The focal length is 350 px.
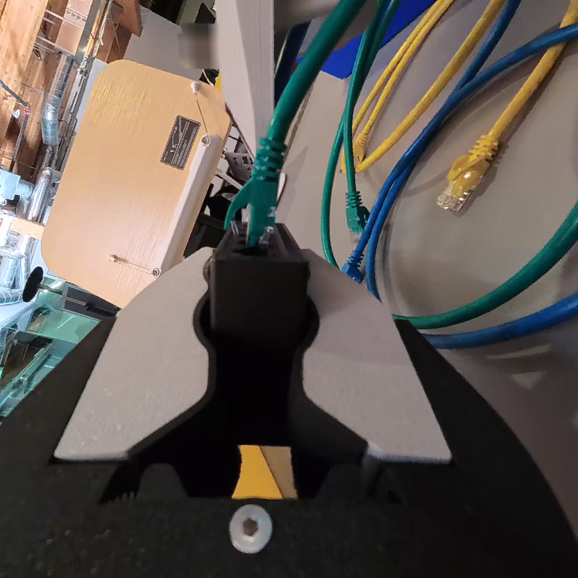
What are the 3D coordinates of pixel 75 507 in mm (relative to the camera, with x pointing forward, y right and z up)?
(53, -33, -34)

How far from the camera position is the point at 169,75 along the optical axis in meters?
0.49

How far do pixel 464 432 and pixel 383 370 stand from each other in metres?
0.02

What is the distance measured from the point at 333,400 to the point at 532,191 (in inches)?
5.98

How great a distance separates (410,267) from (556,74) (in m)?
0.11

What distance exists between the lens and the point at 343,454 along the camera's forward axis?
0.222 ft

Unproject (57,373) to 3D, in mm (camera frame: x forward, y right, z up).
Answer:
(73, -50, -18)

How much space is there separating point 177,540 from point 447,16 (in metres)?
0.36

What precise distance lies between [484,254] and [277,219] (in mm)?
358

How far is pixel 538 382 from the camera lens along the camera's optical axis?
14.0 centimetres

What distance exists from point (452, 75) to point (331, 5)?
0.17 m

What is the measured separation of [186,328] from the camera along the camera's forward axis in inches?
3.46

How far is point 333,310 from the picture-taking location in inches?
3.84

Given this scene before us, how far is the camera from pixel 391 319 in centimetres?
9.6

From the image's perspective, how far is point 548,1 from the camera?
0.20 meters

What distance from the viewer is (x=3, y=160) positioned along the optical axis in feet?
15.10

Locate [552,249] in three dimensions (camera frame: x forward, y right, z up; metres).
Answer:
(0.127, 0.087, 0.013)

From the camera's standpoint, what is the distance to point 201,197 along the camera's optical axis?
486mm
